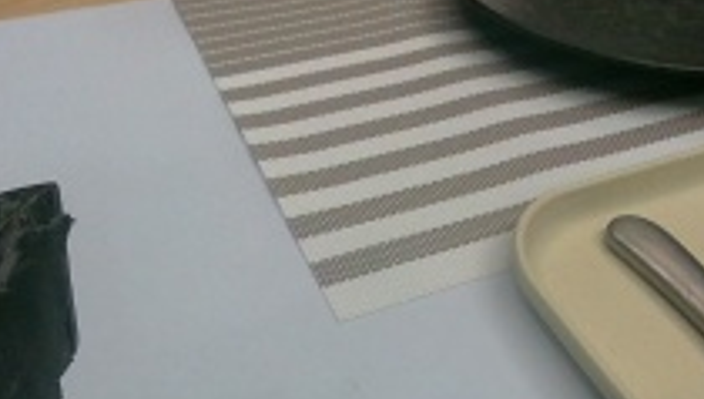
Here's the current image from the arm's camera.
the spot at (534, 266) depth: 22 cm
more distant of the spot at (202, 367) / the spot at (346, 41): The spot at (346, 41)
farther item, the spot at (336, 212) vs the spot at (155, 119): The spot at (155, 119)
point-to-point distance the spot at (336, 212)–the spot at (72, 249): 9 cm
